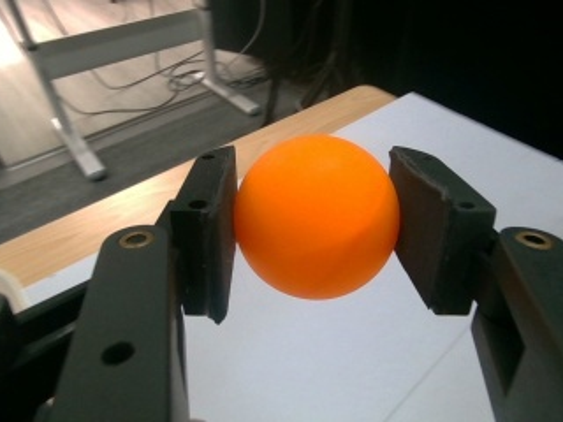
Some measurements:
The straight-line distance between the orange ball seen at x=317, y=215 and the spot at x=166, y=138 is 1830 millimetres.
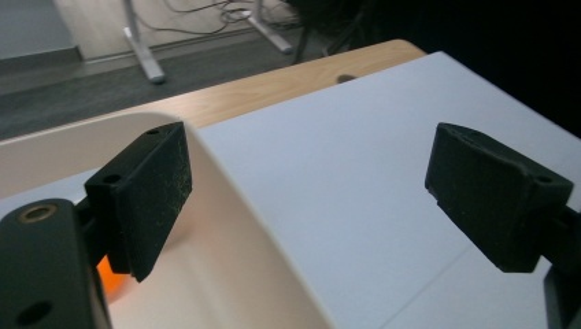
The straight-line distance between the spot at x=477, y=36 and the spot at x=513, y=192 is 1513 millimetres.
